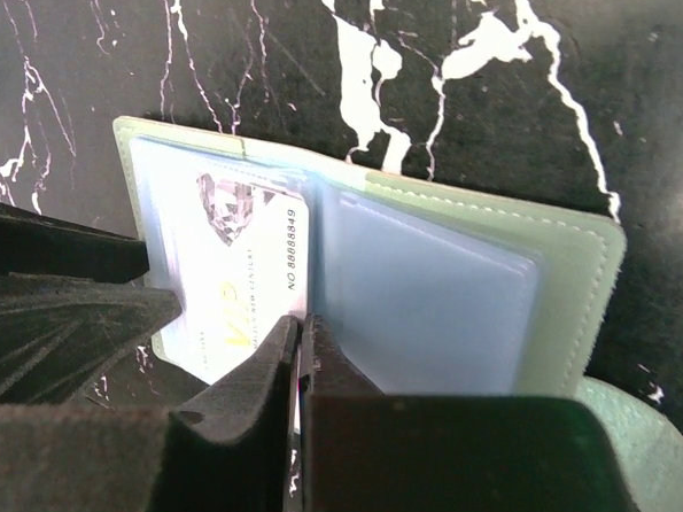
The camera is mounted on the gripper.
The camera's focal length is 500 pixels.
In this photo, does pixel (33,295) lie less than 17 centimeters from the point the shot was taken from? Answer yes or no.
Yes
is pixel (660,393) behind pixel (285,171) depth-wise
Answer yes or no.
No
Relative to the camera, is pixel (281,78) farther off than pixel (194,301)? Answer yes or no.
No
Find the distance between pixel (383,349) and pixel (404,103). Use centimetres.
6.9 centimeters
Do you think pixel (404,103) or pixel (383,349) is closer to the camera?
Pixel (404,103)
